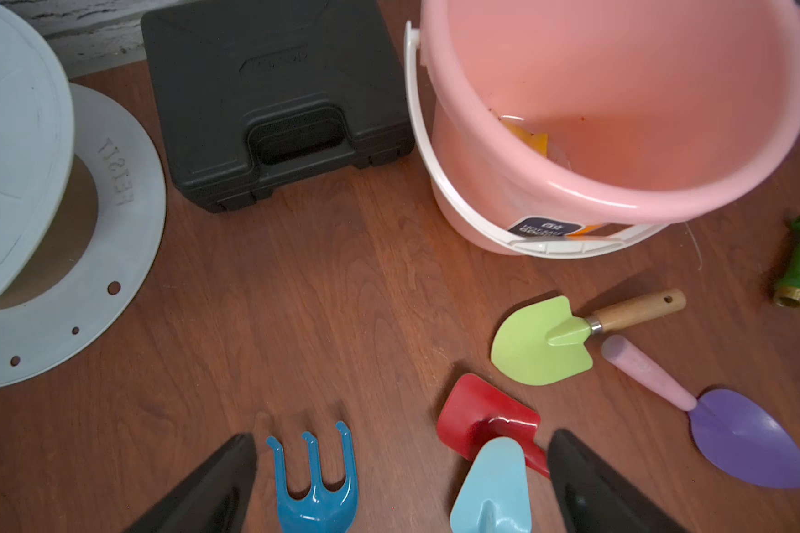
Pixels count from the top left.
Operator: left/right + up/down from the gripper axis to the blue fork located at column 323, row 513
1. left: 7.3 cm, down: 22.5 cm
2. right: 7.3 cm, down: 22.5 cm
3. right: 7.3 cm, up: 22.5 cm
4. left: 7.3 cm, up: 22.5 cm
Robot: 1
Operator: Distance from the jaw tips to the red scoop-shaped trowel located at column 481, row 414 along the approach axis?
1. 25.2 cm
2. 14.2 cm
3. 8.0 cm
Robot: 2
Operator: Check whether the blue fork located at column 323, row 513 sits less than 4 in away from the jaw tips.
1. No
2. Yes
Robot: 1
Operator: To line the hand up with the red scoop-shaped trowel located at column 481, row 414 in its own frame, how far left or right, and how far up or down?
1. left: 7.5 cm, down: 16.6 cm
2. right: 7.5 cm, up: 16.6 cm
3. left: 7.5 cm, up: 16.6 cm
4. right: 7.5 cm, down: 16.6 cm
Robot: 4
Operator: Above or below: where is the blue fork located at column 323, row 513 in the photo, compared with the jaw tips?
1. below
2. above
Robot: 1
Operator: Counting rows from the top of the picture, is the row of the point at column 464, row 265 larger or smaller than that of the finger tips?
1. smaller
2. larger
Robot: 1
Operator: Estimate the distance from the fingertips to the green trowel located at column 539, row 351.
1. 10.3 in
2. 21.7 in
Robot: 1
